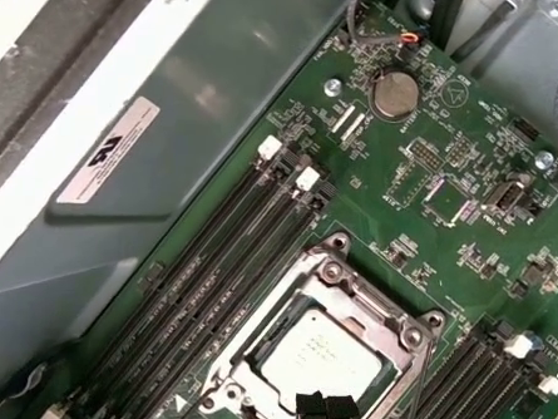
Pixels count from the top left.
distance camera to the cpu seen at <316, 356> (mm)	215
depth at the point at <52, 230> (mm)	118
the point at <445, 300> camera distance (mm)	221
depth reading for the point at <15, 330> (mm)	160
